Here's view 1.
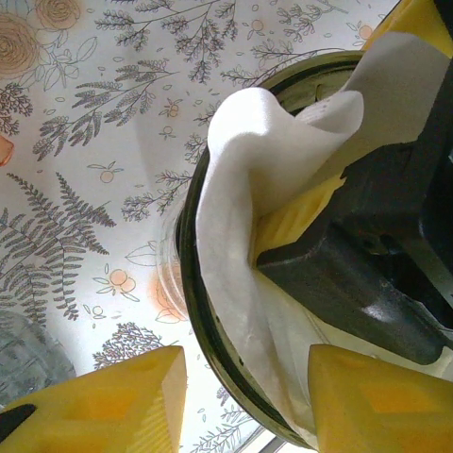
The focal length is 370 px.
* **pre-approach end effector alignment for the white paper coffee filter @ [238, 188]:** 2 mm to the left and 44 mm up.
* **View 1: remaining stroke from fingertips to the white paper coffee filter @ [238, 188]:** 6 mm.
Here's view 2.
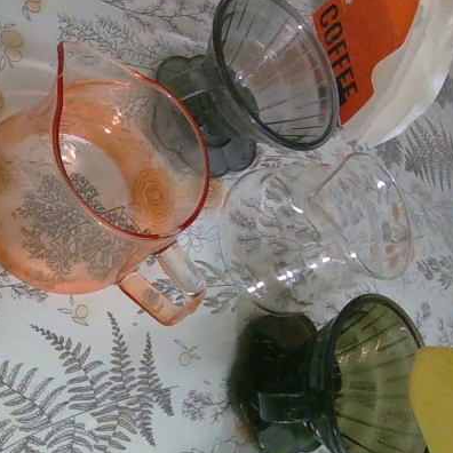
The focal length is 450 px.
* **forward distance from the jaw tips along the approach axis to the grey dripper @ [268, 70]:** 251 mm.
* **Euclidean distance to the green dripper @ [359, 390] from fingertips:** 249 mm.
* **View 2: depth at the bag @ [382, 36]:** 384 mm.
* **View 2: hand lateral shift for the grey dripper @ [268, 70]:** 59 mm to the right.
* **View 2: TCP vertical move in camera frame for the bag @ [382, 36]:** Up.
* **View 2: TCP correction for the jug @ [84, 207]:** 37 mm to the left and 1 mm up.
